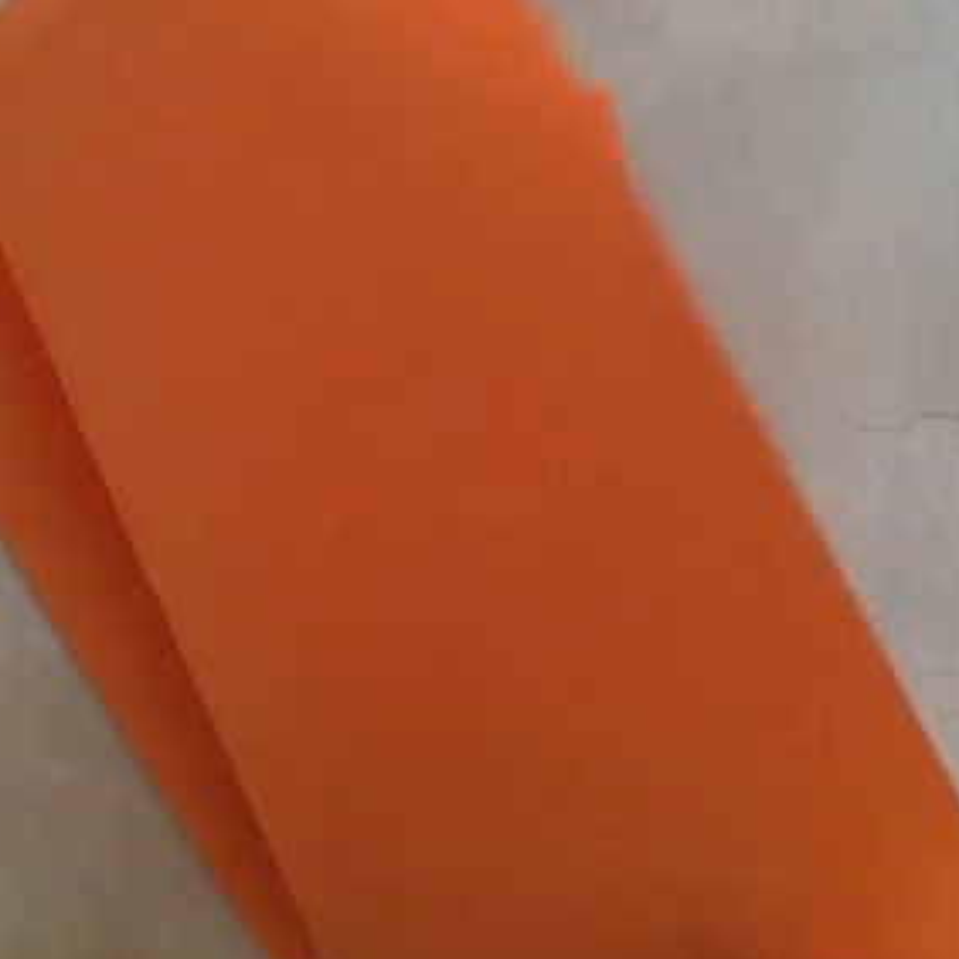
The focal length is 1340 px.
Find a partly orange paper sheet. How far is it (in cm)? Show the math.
Location: (256, 260)
Edges: (171, 798), (762, 435)
Size in the image = sqrt((762 - 171)^2 + (798 - 435)^2) = 694 px
Real size ≈ 5.0 cm
Depth = focal length * real size / size in the image = 1340 * 5.0 / 694 = 9.7 cm
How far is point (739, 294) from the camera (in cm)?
12.3
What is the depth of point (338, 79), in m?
0.09
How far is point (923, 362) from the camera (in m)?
0.14
